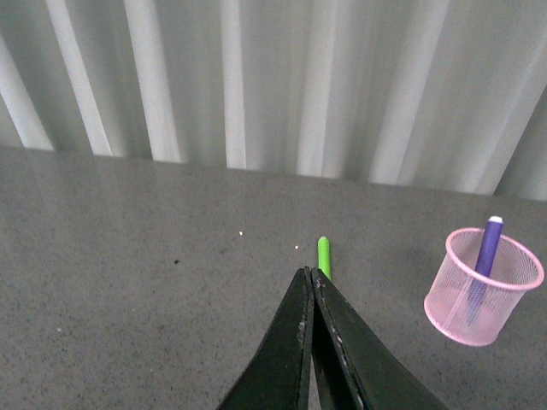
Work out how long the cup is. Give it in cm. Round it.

13cm

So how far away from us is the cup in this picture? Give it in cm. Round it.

33cm

